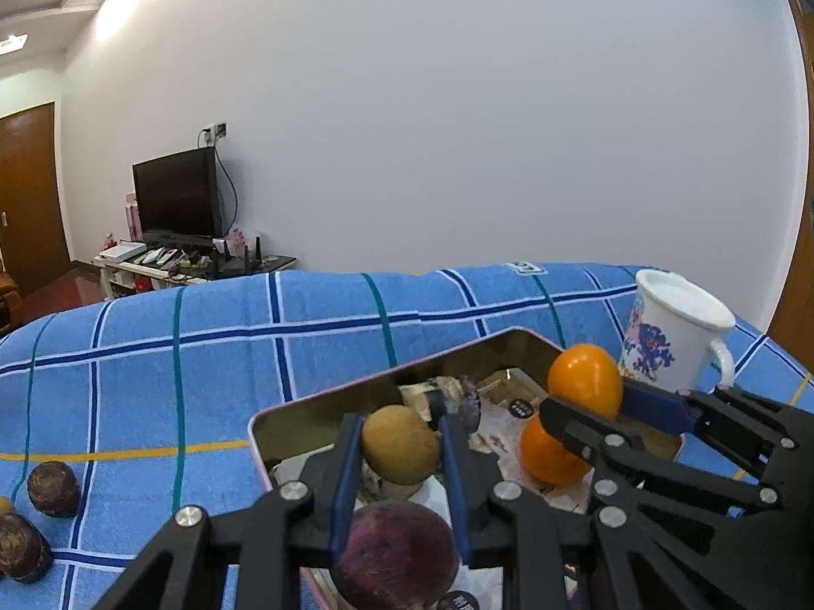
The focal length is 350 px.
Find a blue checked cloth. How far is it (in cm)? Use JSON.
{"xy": [145, 391], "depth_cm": 19.9}
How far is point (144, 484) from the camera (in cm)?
15.8
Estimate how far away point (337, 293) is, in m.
0.26
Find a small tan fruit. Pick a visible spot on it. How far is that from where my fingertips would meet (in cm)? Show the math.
Where the fingertips would meet: at (400, 428), depth: about 13.1 cm
Small tan fruit: at (399, 445), depth: about 10.5 cm
Forward = object depth - fingertip depth = 10.5 - 13.1 = -2.6 cm
Right of the fingertips: about 0.0 cm
Down from the fingertips: about -0.1 cm
Total distance = sqrt(forward^2 + right^2 + down^2) = sqrt((-2.6)^2 + 0.0^2 + (-0.1)^2) = 2.6 cm
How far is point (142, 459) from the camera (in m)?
0.17
